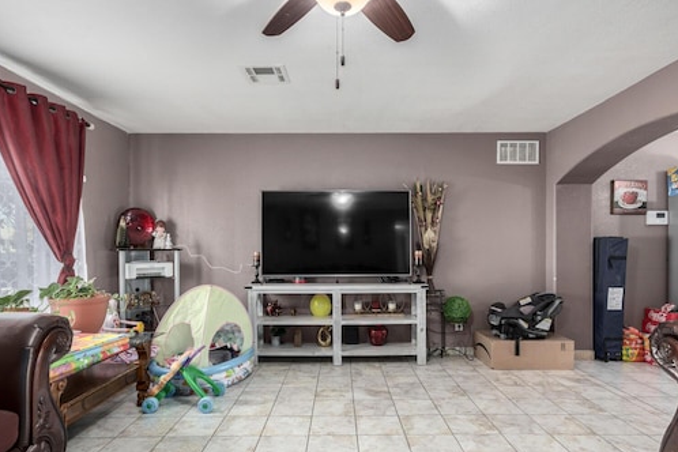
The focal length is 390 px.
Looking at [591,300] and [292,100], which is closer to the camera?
[292,100]

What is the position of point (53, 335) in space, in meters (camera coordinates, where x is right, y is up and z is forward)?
(-1.23, -0.48, 1.68)

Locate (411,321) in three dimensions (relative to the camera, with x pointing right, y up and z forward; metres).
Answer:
(0.74, -0.98, 3.91)

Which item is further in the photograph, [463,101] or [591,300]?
[591,300]

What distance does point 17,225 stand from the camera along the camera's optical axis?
282cm

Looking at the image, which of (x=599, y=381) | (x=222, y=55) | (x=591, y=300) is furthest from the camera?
(x=591, y=300)

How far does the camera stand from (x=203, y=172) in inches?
173

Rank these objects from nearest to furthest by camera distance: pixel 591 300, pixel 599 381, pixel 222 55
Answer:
pixel 222 55, pixel 599 381, pixel 591 300

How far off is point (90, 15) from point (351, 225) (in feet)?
8.89

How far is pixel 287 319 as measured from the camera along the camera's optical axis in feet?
13.0

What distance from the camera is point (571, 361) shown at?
3.68 metres

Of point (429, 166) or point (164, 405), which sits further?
point (429, 166)

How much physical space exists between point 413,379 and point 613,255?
2.45m

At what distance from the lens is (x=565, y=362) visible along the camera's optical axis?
3681 mm

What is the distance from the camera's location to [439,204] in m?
4.25

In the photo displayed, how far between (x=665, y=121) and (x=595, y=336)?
2.36 metres

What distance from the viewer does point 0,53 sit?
2.63m

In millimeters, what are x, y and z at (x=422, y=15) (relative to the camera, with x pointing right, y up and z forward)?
(451, 1123, 2153)

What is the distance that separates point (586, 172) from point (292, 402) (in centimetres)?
351

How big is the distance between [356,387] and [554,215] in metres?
2.76

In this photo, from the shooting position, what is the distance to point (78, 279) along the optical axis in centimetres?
264

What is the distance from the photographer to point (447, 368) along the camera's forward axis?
12.3 feet

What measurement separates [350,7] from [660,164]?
4.41 meters
